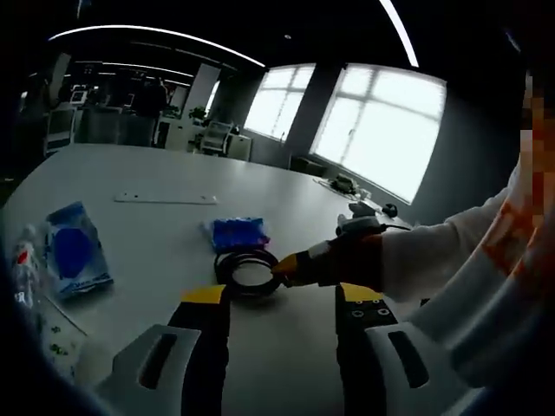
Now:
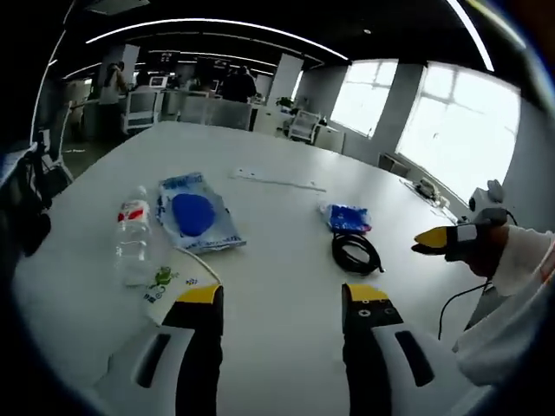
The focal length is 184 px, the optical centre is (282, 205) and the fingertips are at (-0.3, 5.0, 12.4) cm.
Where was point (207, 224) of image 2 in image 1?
[83, 261]
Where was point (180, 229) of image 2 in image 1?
[59, 270]
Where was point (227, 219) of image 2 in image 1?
[99, 254]
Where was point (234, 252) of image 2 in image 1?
[105, 292]
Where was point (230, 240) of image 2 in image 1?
[98, 279]
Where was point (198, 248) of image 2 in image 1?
[68, 291]
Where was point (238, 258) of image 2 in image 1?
[108, 299]
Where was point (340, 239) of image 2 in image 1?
[226, 260]
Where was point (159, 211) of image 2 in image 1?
[46, 250]
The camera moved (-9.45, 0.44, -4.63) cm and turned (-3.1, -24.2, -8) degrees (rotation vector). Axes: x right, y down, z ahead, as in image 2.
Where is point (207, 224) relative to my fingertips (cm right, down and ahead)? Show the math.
Same point in image 1: (83, 261)
Lens distortion: too large to triangulate
Depth by eye ≈ 28.8 cm
Right of the camera ≈ -12.6 cm
Down from the camera ≈ 3.1 cm
From the fingertips = (right, down, depth) − fingertips = (-12.6, 3.1, 28.8) − (-0.3, 5.0, 12.4) = (-12.3, -1.9, 16.4) cm
Between the fingers? no
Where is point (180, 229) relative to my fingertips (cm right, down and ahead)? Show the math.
Same point in image 1: (59, 270)
Lens distortion: too large to triangulate
Depth by eye ≈ 25.8 cm
Right of the camera ≈ -16.2 cm
Down from the camera ≈ 3.7 cm
From the fingertips = (right, down, depth) − fingertips = (-16.2, 3.7, 25.8) − (-0.3, 5.0, 12.4) = (-15.9, -1.3, 13.4) cm
Between the fingers? no
